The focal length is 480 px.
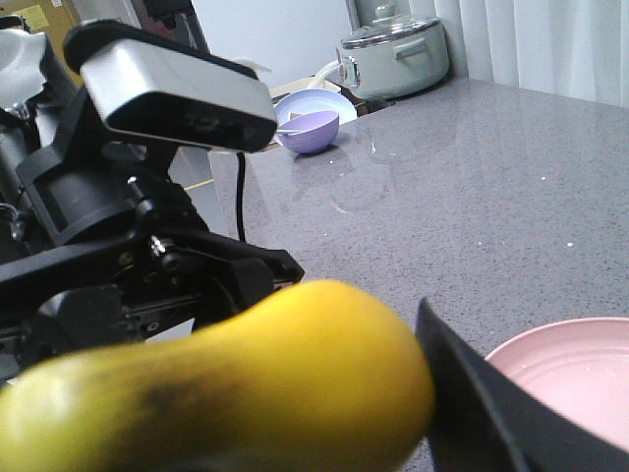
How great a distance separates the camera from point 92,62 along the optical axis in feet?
0.507

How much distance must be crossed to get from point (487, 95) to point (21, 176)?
0.937m

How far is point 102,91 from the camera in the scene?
0.152m

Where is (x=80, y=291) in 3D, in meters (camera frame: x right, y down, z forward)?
(-0.068, 0.020, 0.144)

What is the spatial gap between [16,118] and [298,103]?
0.998m

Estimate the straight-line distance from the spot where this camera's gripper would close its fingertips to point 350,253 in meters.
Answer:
0.469

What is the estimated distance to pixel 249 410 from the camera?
0.063m

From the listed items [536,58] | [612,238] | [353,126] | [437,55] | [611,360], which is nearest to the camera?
[611,360]

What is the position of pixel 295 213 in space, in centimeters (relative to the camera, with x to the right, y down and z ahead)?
(-2.4, -1.6, 72.4)

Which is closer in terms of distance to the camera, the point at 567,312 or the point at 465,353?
the point at 465,353

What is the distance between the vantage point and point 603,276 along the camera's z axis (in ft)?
1.430

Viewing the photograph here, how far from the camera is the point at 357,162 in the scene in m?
0.843

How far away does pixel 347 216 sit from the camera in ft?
2.197

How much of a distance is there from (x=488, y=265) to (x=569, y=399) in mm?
178

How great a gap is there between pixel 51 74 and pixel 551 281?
1.394 feet

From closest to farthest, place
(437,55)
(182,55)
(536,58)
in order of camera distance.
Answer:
(182,55) → (536,58) → (437,55)

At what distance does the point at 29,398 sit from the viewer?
56mm

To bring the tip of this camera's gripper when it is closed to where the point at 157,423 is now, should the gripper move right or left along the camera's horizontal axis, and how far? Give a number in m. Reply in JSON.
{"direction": "left", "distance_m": 0.021}

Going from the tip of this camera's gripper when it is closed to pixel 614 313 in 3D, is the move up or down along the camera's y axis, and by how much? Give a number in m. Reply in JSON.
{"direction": "down", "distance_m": 0.040}

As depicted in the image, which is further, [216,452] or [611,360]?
[611,360]

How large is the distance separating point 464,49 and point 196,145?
1.039 metres

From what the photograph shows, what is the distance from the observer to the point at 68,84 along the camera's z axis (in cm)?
23.6

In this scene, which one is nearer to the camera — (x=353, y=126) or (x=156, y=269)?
(x=156, y=269)

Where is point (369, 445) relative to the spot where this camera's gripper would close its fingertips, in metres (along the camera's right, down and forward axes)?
(0.005, 0.000, -0.045)

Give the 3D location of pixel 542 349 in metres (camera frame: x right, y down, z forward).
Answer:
(0.172, 0.093, 0.364)

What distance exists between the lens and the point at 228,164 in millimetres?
1019

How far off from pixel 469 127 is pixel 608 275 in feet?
1.526
